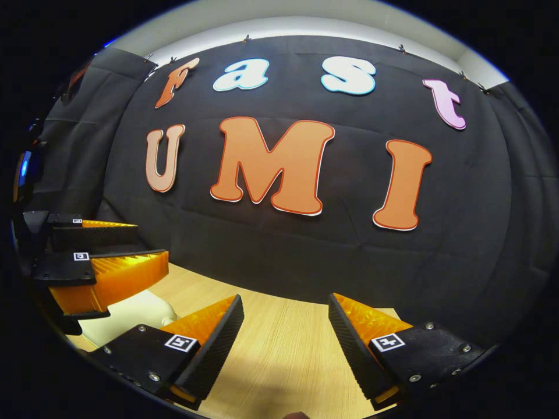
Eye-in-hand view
the surface at (x=403, y=303) depth - 48.6 cm
real distance the surface at (x=408, y=170) to the surface at (x=424, y=272) - 38.6 cm
further back: the surface at (x=351, y=191) or the surface at (x=283, y=248) - the surface at (x=283, y=248)
the surface at (x=294, y=338) depth (from camera) - 40.2 cm
camera distance the surface at (x=163, y=215) minus the surface at (x=424, y=272) - 21.6 cm
spatial distance the surface at (x=163, y=215) to the surface at (x=294, y=338) - 69.9 cm
